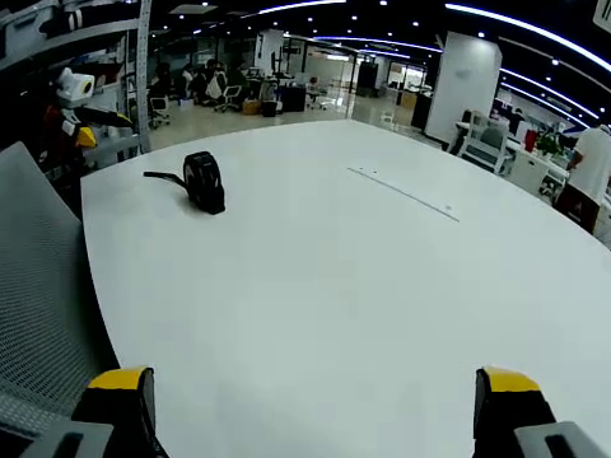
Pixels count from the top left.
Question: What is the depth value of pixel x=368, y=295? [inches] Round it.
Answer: Its depth is about 12 in.

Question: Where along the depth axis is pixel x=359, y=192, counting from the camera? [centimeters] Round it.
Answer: Roughly 55 cm from the viewpoint.

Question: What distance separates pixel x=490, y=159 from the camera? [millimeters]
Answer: Looks like 2322 mm.

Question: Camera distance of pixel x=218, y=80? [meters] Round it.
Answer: Around 4.58 m.

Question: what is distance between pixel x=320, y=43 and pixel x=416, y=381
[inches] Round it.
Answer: The distance is about 278 in.

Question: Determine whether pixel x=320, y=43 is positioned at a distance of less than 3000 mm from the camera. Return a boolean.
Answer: False

